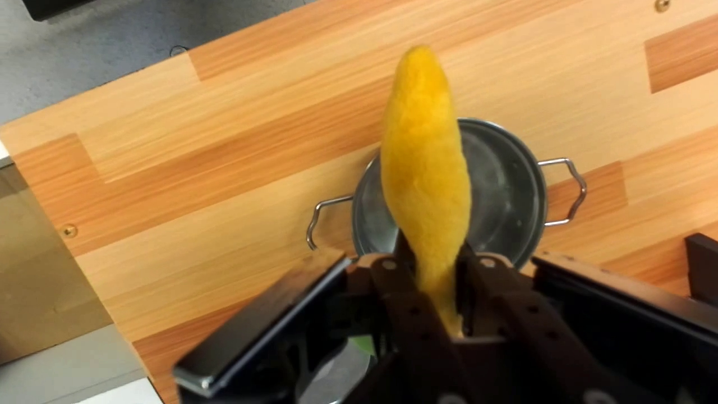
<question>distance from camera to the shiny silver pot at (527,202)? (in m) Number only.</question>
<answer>0.214</answer>
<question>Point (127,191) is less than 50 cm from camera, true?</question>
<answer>yes</answer>
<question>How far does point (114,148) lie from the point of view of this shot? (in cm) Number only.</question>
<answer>22.7</answer>
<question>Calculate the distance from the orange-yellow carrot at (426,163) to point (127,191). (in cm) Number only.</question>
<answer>18.2</answer>
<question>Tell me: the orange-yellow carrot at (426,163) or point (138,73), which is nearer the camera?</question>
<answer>orange-yellow carrot at (426,163)</answer>
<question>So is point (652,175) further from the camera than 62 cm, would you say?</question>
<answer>no</answer>
